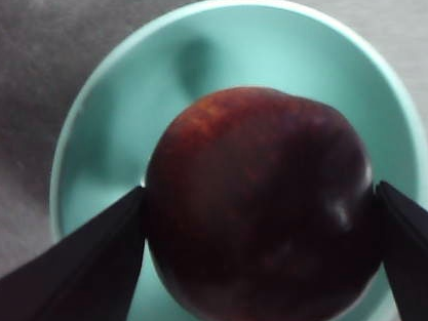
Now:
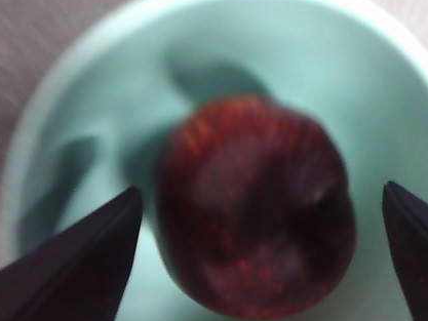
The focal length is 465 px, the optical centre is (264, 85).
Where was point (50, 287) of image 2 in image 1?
on the gripper
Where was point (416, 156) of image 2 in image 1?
[380, 149]
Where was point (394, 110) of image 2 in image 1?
[362, 110]
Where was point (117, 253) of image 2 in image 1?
on the gripper
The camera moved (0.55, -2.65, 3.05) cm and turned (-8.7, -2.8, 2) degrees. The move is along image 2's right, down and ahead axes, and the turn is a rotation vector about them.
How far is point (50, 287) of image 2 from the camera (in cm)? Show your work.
Same point in image 1: it moves with the camera, so can't triangulate
Depth: about 8.0 cm
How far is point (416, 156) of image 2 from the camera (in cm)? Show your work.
Same point in image 1: (380, 149)
Lens distortion: small
Corrected for the turn = (380, 149) rotated by (8.7, 2.8, -2) degrees = (404, 74)
Parallax in y = 74 - 156 = -82 px
Pixels from centre = 74 - 85 = -11 px
Depth = (focal length * move down - pixels from centre * move ahead) / parallax = (465 * (-2.65) - (-11) * 3.05) / (-82) = (-1232.25 - (-33.55)) / (-82) = -1198.7 / (-82) = 14.6 cm
